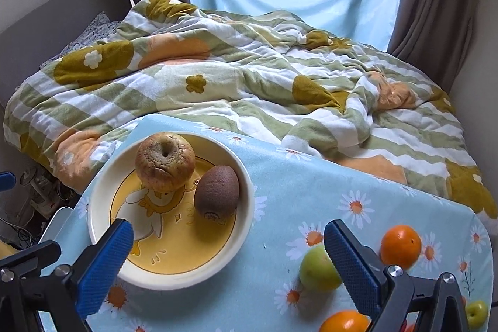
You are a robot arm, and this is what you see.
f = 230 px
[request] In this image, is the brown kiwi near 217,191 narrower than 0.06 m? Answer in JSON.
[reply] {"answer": true}
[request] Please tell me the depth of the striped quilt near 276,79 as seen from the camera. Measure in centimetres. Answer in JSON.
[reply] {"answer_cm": 64.8}
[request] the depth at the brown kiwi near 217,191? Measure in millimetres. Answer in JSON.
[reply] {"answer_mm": 237}
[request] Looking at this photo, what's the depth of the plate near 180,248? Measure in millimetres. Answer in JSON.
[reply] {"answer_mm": 236}
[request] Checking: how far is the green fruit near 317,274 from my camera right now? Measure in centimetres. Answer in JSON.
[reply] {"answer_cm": 18.2}
